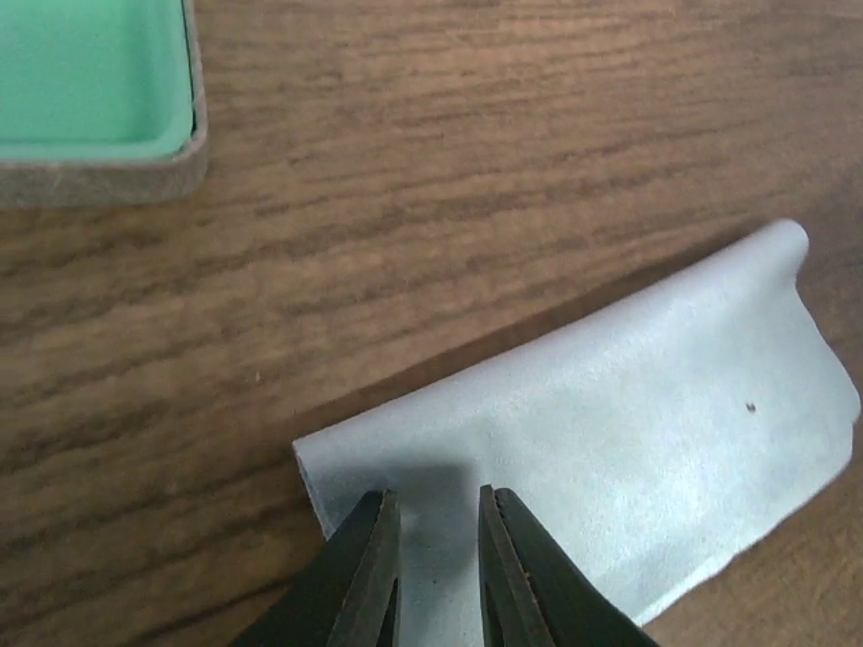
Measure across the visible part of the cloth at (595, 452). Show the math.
Real span: about 6.5 cm
Edges: (543, 337), (666, 606)
Span in pixels = sqrt((666 - 543)^2 + (606 - 337)^2) = 296 px
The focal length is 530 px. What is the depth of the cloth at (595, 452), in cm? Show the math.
Distance from the camera = focal length * real span / span in pixels = 530 * 6.5 / 296 = 11.6 cm
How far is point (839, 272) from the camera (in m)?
0.16
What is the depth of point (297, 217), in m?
0.11
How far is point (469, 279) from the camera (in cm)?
11.6
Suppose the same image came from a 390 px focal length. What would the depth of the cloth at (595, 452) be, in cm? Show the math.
Distance from the camera = focal length * real span / span in pixels = 390 * 6.5 / 296 = 8.6 cm
